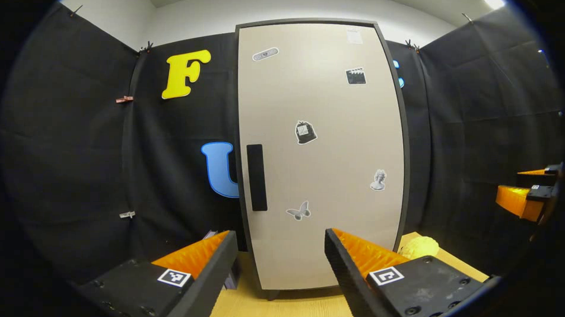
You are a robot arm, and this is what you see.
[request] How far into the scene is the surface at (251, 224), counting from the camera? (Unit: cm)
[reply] 41.1 cm.
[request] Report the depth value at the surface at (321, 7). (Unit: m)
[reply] 0.855 m.
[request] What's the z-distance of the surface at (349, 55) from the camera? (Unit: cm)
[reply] 36.7 cm.
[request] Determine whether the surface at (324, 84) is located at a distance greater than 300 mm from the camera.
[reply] Yes.
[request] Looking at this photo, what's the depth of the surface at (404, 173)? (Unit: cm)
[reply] 37.7 cm.
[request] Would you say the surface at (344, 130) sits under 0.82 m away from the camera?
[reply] Yes.
